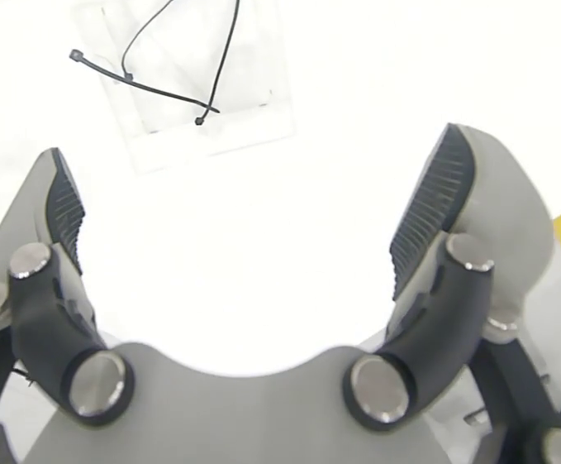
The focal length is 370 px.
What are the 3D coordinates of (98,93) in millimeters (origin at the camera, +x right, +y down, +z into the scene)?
(-109, -82, 197)

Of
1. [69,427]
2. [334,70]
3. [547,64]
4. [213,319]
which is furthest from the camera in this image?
[213,319]

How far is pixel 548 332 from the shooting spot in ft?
6.361

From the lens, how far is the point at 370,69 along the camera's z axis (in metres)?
0.231

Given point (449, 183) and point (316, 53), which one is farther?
point (316, 53)

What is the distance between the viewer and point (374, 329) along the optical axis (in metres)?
0.433

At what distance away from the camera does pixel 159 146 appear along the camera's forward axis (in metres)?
0.232

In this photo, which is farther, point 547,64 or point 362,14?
point 547,64

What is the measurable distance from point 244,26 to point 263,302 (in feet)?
0.804

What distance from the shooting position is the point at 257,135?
0.799 feet

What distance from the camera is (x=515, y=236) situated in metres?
0.084

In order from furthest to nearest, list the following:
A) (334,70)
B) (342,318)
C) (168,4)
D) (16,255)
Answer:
(342,318)
(334,70)
(168,4)
(16,255)

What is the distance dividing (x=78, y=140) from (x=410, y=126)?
0.756ft

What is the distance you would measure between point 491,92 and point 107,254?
308 millimetres

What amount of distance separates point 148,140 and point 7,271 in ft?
0.525

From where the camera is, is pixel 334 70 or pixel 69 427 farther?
pixel 334 70

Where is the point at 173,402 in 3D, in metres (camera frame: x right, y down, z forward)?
(-0.017, 0.025, 0.066)

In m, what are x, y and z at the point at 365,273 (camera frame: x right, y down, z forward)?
(0.075, 0.031, 0.370)

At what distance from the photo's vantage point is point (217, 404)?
67 mm

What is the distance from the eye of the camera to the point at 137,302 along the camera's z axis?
0.326 metres

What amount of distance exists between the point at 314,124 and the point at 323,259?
13.3 cm

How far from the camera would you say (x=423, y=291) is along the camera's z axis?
0.080m

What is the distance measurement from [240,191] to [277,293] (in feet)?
0.395
